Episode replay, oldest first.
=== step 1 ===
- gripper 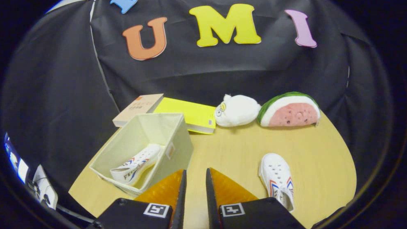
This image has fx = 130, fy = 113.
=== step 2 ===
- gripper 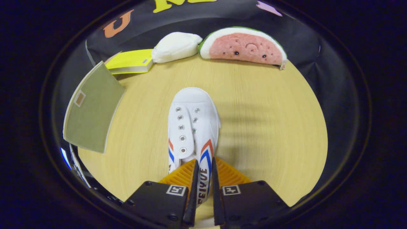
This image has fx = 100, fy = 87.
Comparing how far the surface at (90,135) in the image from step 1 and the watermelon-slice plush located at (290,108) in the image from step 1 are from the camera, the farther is the surface at (90,135) in the image from step 1.
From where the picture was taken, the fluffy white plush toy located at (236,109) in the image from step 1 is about 49.8 cm away.
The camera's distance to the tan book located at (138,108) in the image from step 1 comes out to 55.8 cm.
